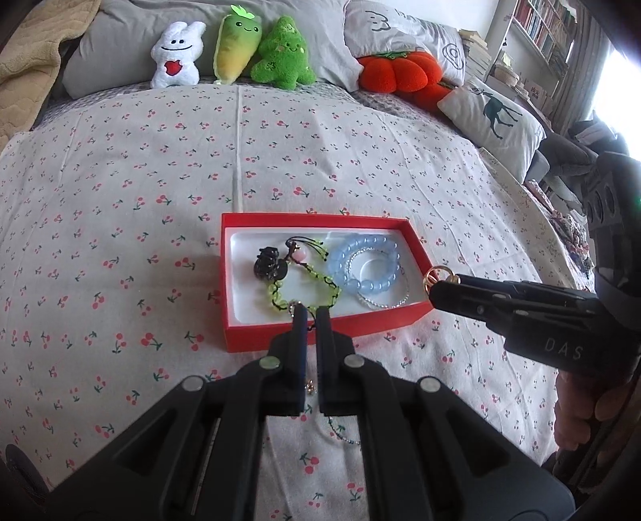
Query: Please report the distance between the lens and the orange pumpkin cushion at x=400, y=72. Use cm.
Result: Its depth is about 59.6cm.
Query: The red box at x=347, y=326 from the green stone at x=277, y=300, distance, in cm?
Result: My estimate is 5.3cm.
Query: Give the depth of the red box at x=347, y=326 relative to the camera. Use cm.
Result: Somewhere near 16.9cm.
